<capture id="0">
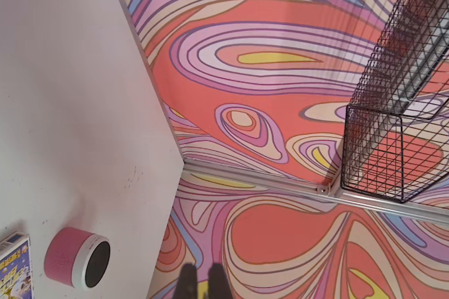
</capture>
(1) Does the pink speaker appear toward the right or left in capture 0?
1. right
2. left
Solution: 2
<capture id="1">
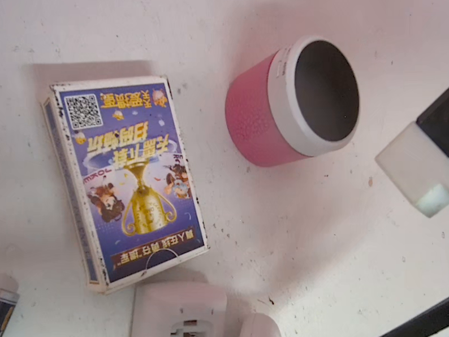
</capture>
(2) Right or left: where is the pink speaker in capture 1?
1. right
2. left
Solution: 1
